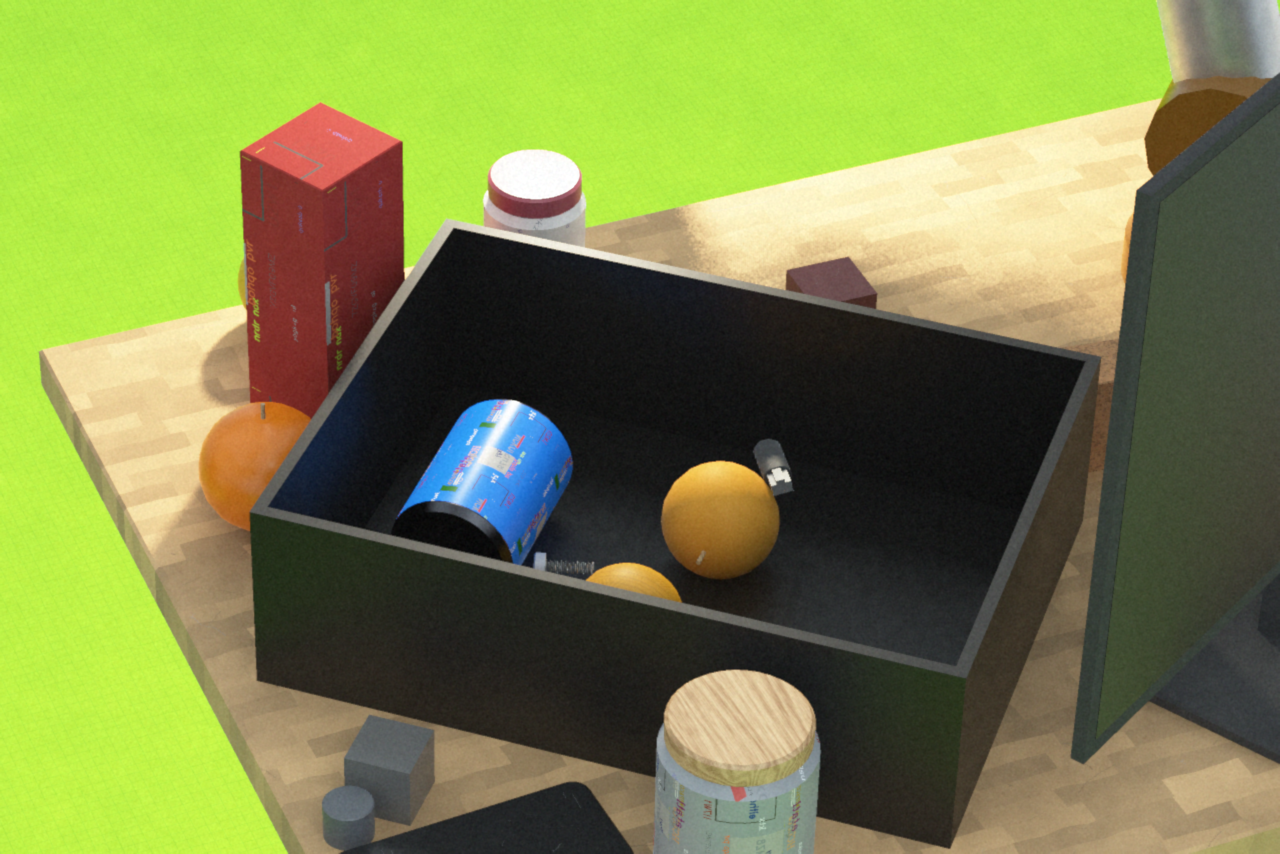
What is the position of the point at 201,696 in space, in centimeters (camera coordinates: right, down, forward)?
(-37.7, 23.2, 352.3)

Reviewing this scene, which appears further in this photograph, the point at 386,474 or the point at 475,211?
the point at 475,211

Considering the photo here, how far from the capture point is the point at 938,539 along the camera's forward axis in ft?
7.841

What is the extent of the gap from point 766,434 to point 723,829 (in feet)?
1.341

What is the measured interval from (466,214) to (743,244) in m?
1.509

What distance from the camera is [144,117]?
167.26 inches

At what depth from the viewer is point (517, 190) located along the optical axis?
2461mm

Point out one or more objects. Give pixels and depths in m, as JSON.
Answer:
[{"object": "cylinder", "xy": [348, 817], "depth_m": 2.159}, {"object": "cube", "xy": [392, 767], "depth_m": 2.170}]

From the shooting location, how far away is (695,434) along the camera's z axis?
246.0 cm

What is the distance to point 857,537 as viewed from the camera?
2.390 m

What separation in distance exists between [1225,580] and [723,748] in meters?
0.285

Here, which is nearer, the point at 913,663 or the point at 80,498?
the point at 913,663

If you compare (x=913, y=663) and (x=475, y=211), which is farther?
(x=475, y=211)

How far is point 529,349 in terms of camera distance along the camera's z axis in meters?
2.463

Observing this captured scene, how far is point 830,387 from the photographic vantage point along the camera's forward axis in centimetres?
240.6

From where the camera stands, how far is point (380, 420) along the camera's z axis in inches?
93.37

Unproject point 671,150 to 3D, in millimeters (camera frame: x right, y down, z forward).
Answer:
(32, -285, 4222)

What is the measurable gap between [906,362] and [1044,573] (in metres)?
0.158
